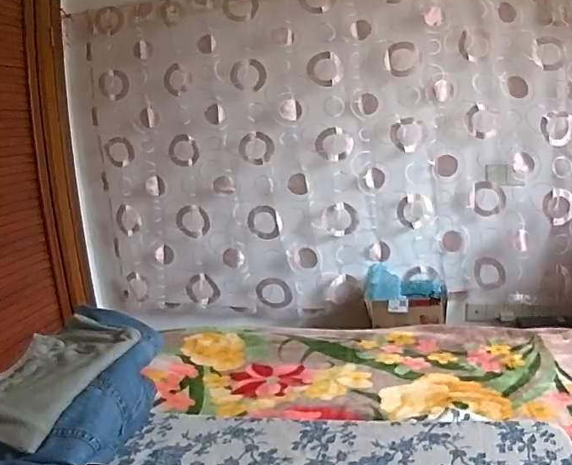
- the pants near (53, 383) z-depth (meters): 0.59
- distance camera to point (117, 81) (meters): 2.36
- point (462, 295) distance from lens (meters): 2.15
